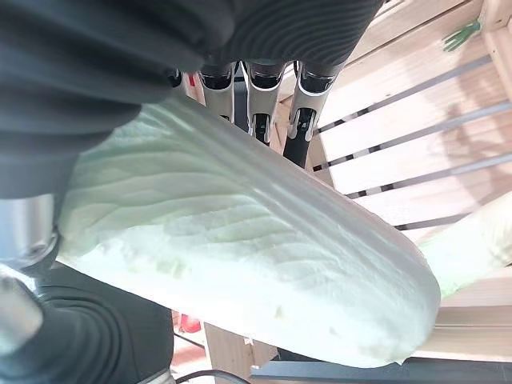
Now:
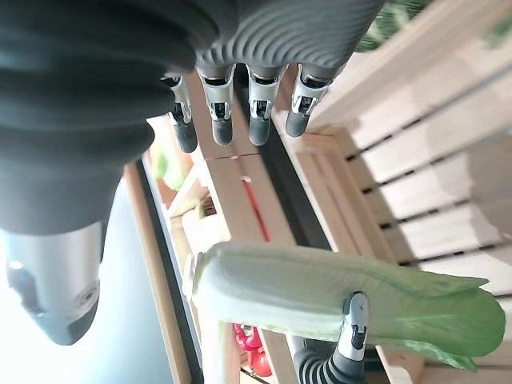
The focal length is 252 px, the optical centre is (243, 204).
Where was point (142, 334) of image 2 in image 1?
hidden
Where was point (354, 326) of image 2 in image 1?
hidden
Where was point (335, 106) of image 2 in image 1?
hidden
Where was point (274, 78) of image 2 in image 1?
on the gripper
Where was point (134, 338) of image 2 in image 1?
hidden
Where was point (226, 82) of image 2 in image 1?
on the gripper
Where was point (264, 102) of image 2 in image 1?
on the gripper
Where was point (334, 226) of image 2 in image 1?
hidden
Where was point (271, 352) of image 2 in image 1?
hidden
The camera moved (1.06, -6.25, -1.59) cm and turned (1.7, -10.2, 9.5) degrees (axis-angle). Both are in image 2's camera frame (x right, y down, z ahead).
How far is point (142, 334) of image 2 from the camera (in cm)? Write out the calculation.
Match in image 1: hidden, so can't triangulate
Estimated depth ≈ 100.7 cm
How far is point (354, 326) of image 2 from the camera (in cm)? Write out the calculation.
Match in image 1: hidden, so can't triangulate
Estimated depth ≈ 22.8 cm
